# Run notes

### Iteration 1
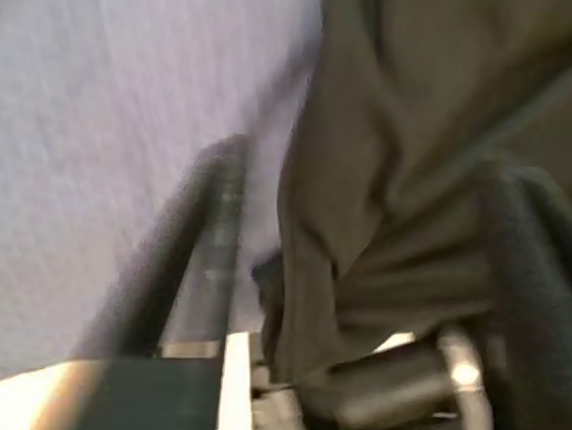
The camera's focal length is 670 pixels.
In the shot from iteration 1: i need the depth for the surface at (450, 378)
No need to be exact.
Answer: 720 millimeters
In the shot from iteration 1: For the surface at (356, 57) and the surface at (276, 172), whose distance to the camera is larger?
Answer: The surface at (276, 172)

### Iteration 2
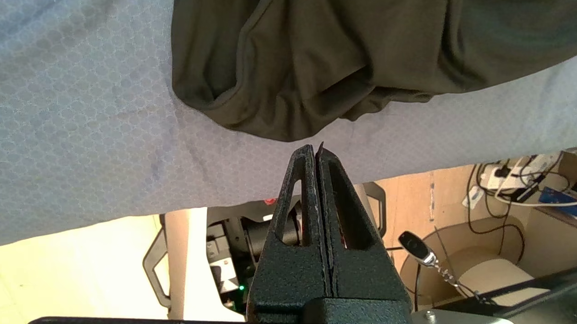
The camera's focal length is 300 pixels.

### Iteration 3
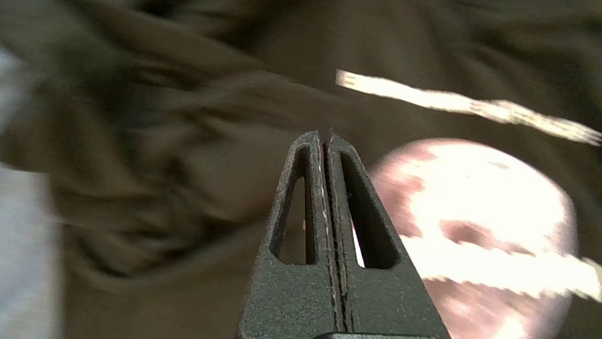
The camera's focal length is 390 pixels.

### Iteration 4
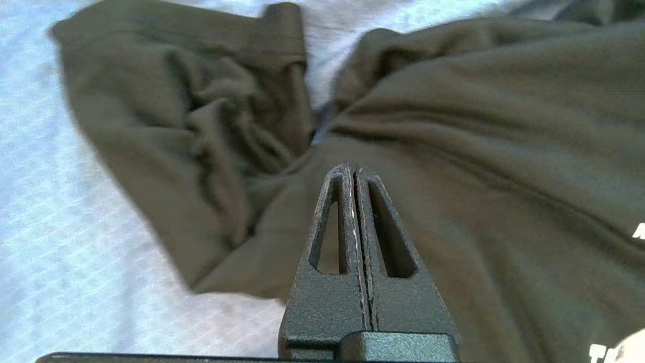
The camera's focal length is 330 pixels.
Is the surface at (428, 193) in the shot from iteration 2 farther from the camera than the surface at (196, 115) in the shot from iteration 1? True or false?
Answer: True
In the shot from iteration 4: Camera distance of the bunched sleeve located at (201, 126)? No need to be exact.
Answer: 156 millimeters
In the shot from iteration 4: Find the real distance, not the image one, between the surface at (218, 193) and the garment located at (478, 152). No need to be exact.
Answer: 125 millimeters
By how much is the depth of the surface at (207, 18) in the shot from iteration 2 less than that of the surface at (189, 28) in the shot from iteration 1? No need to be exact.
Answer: 30 millimeters
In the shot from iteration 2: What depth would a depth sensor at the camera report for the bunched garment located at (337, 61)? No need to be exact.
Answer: 217 millimeters
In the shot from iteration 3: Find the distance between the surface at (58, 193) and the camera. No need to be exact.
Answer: 199 millimeters
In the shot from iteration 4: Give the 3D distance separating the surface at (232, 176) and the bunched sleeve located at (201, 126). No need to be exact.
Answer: 28 millimeters
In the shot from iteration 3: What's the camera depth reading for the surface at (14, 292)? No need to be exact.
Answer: 198 millimeters
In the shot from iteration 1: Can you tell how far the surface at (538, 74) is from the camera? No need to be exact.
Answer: 227 millimeters
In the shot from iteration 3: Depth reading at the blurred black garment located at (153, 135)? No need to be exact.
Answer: 203 millimeters
